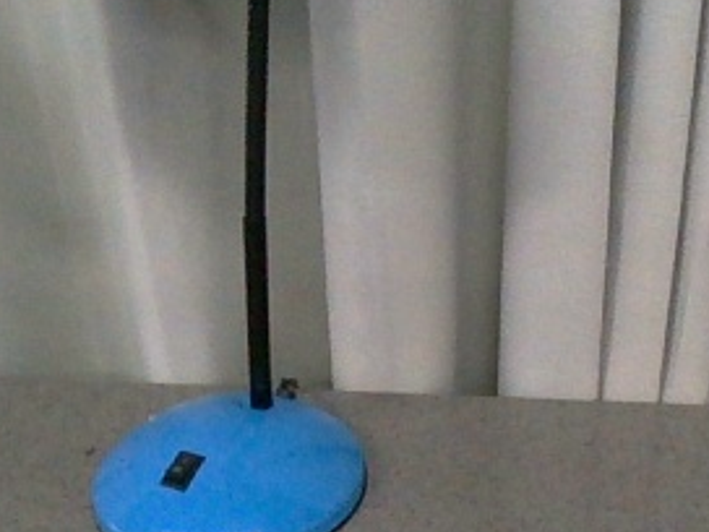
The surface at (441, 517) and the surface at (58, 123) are 33.3 centimeters apart.
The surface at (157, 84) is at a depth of 57.4 centimeters.
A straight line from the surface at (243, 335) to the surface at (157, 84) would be 16.0 centimeters long.
